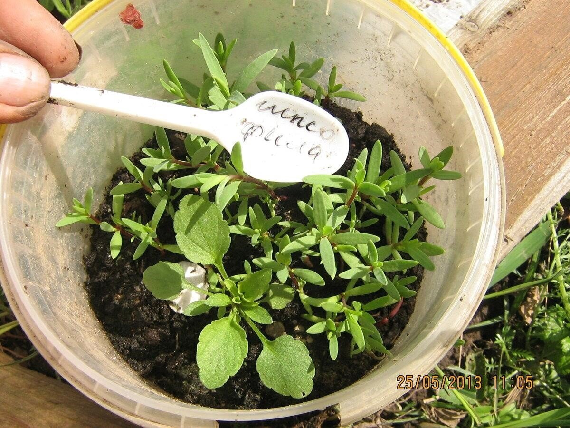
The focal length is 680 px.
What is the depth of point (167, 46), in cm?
30.6
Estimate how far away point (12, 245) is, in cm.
26.0
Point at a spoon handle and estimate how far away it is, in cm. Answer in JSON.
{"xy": [137, 108], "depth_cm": 24.8}
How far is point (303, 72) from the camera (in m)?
0.29
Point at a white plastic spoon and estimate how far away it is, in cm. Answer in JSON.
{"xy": [251, 125], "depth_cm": 27.0}
